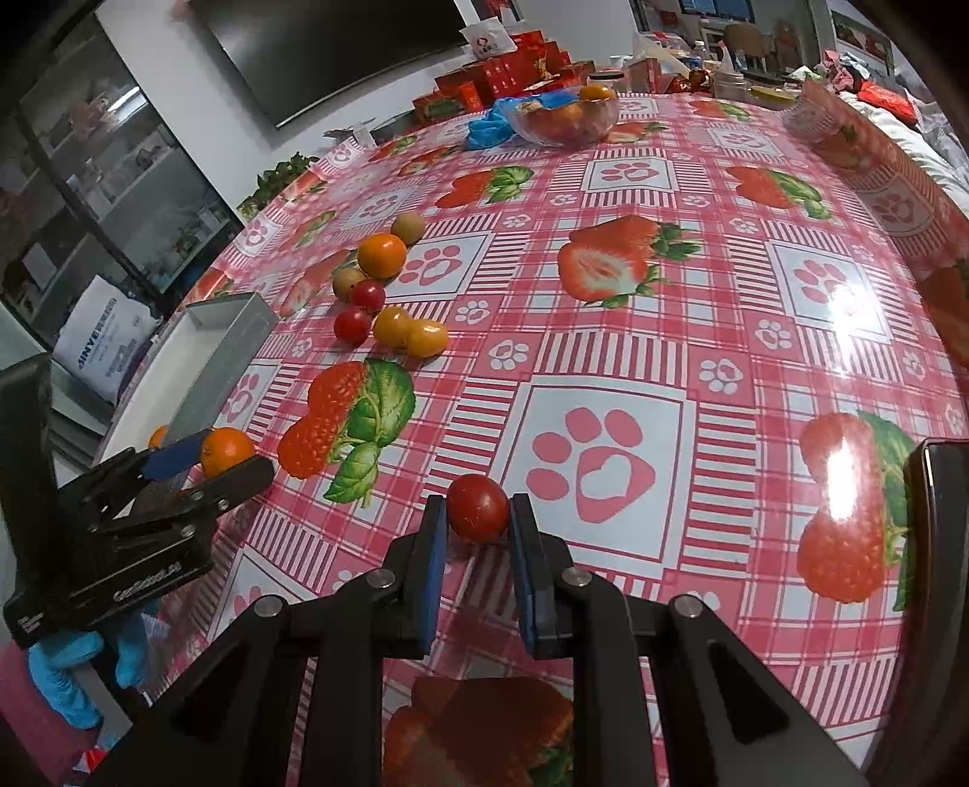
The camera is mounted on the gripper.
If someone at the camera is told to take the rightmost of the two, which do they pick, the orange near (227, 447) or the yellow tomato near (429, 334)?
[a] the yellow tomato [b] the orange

[a] the yellow tomato

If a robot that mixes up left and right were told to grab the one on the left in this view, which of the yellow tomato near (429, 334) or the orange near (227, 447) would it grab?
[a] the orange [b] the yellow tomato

[b] the yellow tomato

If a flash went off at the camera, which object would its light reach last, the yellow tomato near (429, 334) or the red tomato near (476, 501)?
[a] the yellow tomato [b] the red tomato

[a] the yellow tomato

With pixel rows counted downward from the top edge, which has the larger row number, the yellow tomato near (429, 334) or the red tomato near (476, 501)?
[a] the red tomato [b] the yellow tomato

[a] the red tomato

